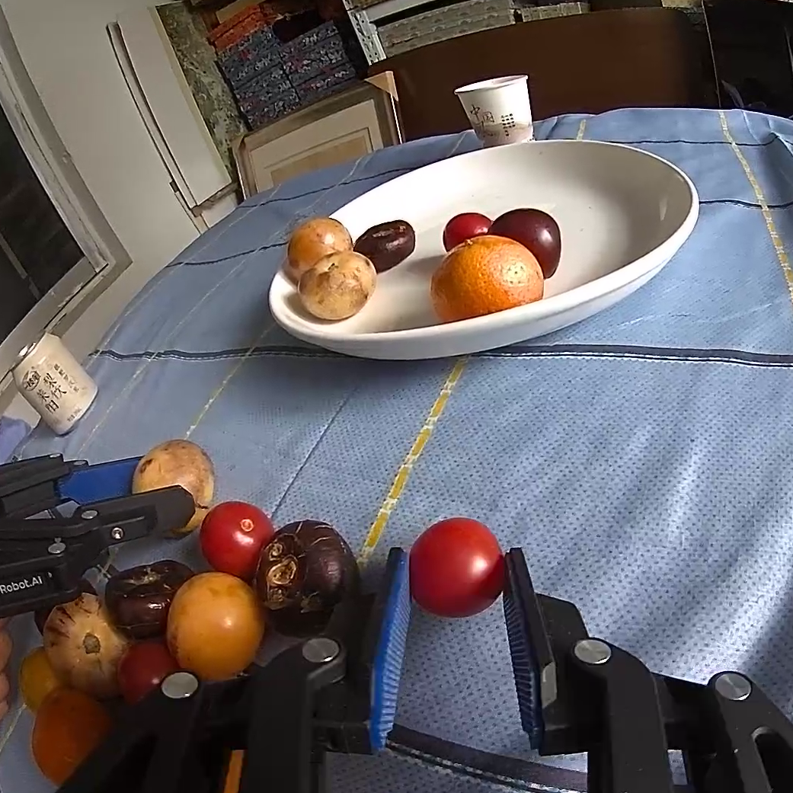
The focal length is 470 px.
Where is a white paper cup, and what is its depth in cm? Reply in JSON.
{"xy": [494, 104], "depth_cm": 35.5}
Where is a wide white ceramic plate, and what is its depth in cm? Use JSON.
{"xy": [621, 204], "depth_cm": 26.0}
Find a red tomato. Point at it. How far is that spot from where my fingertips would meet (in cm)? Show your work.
Where the fingertips would meet: at (461, 574), depth ≈ 12.9 cm
Red tomato: at (456, 565), depth ≈ 11.7 cm
Ahead = object depth - fingertip depth = 11.7 - 12.9 = -1.2 cm
Right of the fingertips ≈ -0.1 cm
Down from the fingertips ≈ -0.6 cm
Total distance = √(ahead² + right² + down²) = √((-1.2)² + (-0.1)² + (-0.6)²) = 1.3 cm
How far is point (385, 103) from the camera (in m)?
1.06
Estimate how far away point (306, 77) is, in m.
1.14
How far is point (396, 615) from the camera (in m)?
0.10
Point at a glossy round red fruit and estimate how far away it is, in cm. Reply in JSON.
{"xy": [465, 225], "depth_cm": 23.6}
